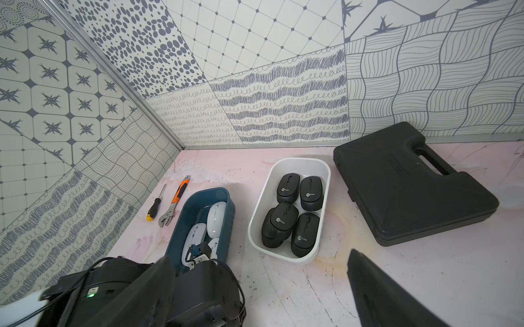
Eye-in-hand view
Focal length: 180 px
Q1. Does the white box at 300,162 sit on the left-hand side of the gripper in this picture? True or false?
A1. False.

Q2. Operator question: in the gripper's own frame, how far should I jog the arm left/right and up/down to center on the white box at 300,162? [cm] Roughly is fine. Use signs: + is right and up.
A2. [+11, -15]

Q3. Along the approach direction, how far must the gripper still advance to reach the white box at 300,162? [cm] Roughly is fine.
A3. 39

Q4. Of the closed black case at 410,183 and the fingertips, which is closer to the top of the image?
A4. The closed black case at 410,183.

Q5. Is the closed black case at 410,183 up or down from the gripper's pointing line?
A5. down

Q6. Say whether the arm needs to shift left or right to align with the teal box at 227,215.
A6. left

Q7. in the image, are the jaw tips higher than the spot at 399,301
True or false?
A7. True.

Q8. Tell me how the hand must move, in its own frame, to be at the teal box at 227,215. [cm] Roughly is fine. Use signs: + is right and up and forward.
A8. [-9, -26, +32]

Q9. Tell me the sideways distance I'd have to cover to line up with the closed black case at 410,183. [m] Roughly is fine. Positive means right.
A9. +0.29

